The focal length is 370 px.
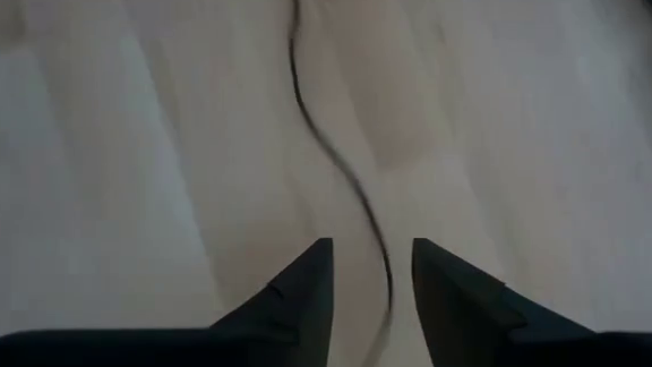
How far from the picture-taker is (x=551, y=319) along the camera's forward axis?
0.193 feet

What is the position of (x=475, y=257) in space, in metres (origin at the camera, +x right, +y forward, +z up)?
(0.072, 0.173, -0.036)

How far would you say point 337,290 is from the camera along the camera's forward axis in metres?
0.16

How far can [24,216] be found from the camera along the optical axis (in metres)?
0.15

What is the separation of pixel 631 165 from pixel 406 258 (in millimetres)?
136

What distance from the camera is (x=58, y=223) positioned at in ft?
0.51

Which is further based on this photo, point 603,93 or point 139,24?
point 603,93

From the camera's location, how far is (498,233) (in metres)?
0.18

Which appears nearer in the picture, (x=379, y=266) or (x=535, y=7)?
(x=379, y=266)

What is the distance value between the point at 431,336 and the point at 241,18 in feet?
0.53

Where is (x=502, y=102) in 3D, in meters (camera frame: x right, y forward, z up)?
(0.091, 0.187, 0.042)

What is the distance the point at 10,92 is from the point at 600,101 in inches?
11.29

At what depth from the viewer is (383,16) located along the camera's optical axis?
0.19 meters

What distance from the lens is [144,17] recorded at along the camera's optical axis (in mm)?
173

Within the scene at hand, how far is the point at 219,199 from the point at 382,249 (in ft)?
0.25

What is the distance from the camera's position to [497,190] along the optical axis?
0.590 feet

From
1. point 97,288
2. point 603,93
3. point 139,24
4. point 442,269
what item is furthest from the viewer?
point 603,93
